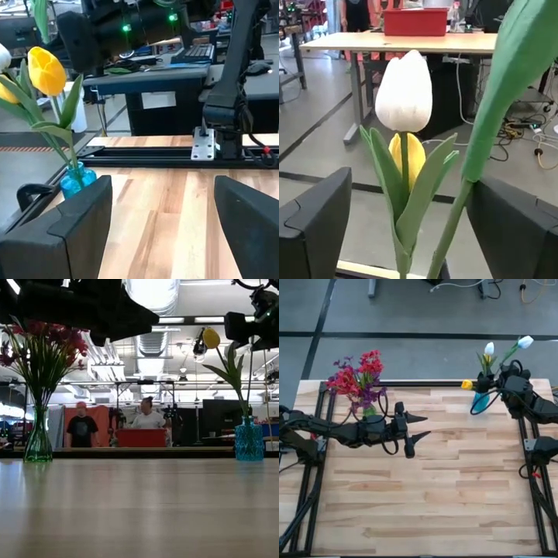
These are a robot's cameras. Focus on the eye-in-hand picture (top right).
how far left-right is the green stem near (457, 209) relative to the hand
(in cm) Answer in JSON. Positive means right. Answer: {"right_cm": 1.8}
